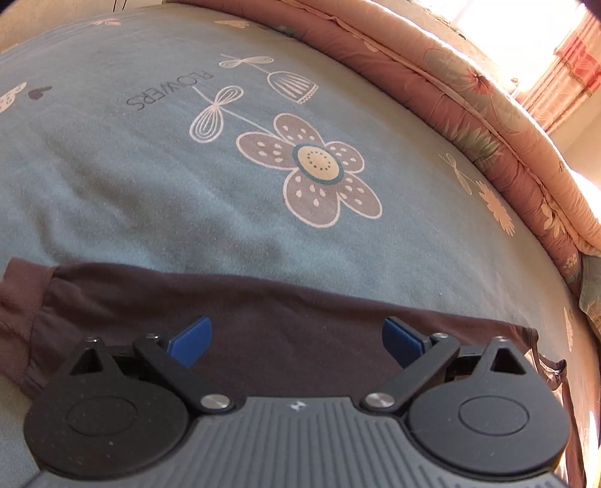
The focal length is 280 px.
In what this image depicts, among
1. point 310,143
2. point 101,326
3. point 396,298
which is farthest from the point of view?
point 310,143

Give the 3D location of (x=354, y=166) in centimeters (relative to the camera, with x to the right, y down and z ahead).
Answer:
(7.1, -10.7, 32.8)

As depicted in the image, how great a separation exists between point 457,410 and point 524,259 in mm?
618

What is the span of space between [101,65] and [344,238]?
16.48 inches

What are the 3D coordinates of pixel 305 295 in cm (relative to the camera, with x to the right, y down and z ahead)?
(0.6, 3.0, 20.2)

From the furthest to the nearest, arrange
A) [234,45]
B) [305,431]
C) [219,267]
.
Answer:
[234,45] > [219,267] > [305,431]

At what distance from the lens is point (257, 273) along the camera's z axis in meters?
0.201

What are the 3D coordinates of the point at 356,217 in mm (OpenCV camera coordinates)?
(60, -38, 282)

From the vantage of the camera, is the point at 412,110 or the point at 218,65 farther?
the point at 412,110

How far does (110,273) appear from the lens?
148 millimetres

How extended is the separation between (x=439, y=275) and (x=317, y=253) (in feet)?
0.508

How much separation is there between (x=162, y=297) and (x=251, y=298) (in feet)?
0.190

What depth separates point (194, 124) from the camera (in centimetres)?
25.7

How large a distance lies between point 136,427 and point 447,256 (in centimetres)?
35.3

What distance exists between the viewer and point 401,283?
25.8cm

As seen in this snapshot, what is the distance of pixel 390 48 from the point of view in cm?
52.7

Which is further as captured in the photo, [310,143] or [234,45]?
[234,45]

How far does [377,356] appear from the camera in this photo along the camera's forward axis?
19.6cm

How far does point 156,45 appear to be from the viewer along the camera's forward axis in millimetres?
329

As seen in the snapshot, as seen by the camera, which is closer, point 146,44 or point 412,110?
point 146,44

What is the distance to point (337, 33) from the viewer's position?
1.755 ft

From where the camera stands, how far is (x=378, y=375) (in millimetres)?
187

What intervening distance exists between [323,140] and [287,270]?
200mm
